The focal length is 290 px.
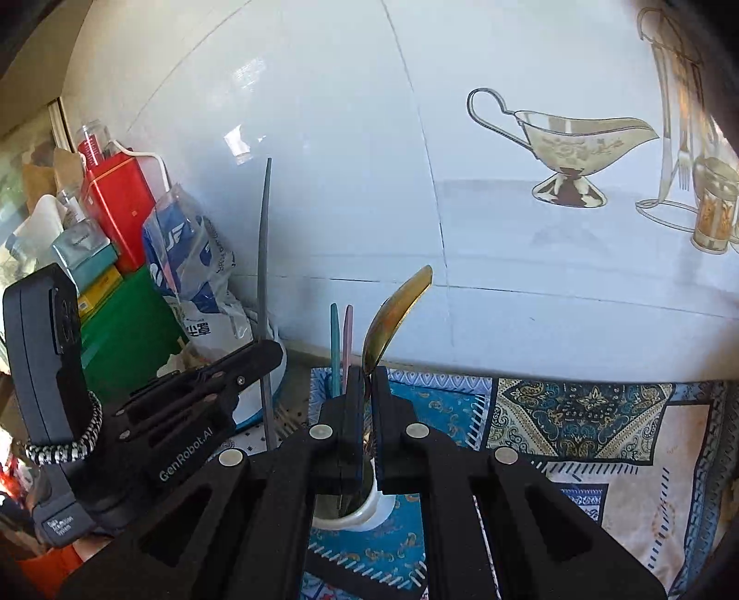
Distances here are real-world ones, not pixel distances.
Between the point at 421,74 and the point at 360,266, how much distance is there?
0.18 m

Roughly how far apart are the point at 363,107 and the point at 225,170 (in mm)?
171

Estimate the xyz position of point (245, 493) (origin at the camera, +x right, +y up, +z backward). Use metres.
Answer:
(-0.030, -0.048, -0.057)

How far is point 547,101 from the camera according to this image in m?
0.11

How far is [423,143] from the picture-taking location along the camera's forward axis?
0.17m

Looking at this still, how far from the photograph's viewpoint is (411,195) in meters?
0.20

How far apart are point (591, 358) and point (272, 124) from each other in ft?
1.21

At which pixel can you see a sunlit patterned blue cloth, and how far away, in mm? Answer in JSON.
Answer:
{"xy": [578, 416], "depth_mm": 239}

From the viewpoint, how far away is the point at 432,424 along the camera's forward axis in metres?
0.32

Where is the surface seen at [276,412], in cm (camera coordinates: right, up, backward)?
(-12.3, -15.5, -37.8)

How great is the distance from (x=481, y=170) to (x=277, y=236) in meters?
0.21

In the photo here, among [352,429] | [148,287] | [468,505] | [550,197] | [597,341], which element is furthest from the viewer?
[148,287]

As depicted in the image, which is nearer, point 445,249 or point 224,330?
point 445,249

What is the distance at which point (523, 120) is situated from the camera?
0.12m

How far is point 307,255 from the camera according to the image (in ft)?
0.96

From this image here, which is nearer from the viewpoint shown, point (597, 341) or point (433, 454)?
point (433, 454)

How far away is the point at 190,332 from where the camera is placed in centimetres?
27.6

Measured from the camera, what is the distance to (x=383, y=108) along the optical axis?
159mm
